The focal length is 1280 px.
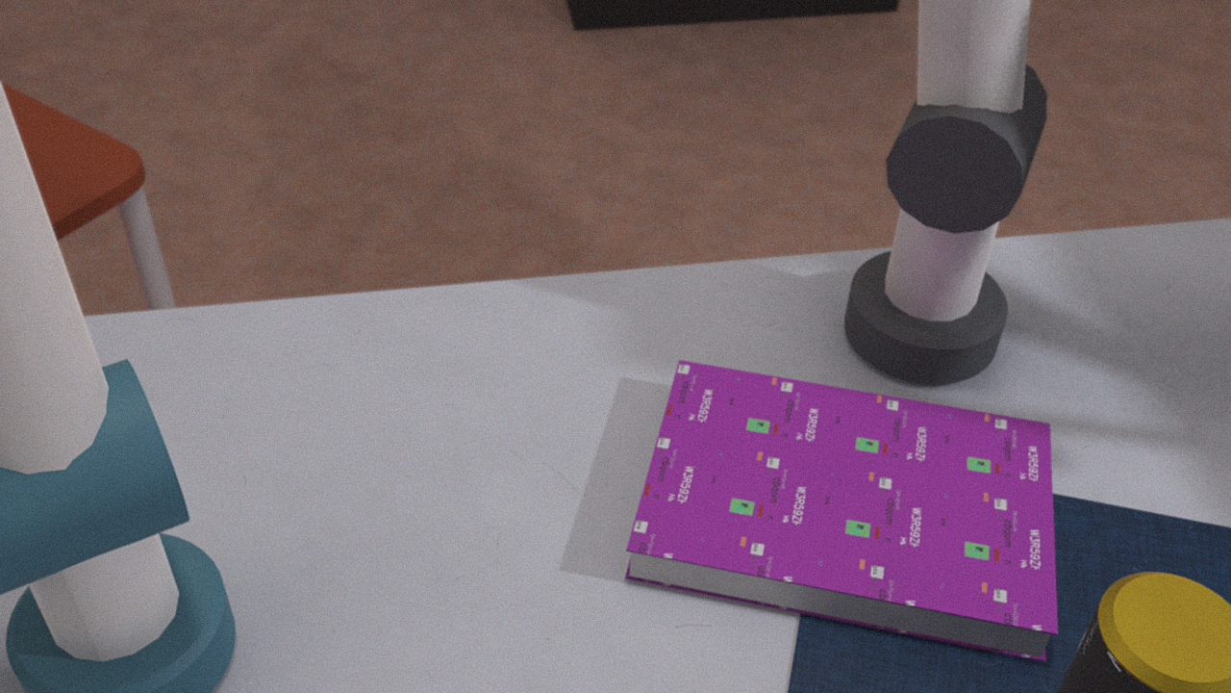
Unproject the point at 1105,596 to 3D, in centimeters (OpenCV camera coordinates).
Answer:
(17.5, 8.9, 45.6)

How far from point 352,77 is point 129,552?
6.004ft

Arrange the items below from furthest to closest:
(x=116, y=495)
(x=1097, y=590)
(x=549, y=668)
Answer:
(x=1097, y=590)
(x=549, y=668)
(x=116, y=495)

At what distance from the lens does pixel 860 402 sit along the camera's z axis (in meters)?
0.679

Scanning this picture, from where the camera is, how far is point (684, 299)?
0.774m

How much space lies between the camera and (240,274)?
183.2 centimetres

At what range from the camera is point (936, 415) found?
2.210 feet

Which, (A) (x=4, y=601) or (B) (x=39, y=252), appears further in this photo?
(A) (x=4, y=601)

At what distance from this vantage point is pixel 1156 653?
435mm

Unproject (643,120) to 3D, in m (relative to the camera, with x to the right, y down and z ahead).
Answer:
(0.048, -0.381, 2.155)

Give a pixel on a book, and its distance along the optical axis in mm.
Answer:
(852,509), 625 mm

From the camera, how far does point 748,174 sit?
204.6 cm

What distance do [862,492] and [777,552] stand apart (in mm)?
60

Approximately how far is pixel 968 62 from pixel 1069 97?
5.836 ft

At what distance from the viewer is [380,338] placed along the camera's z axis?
0.742m

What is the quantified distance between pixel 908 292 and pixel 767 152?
1418 mm

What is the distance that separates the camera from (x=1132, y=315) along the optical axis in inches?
30.46

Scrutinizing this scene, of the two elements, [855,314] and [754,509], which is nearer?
[754,509]
